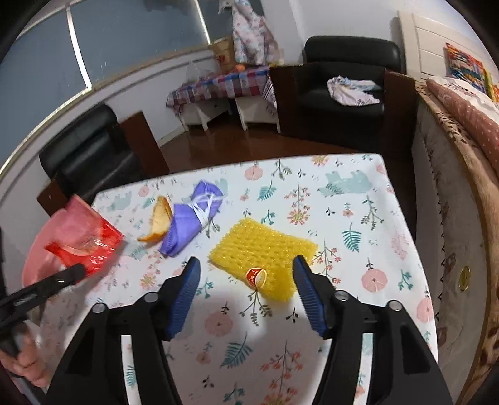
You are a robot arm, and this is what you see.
The width of the rolled-up purple face mask located at (191,217) is 3.9 centimetres.
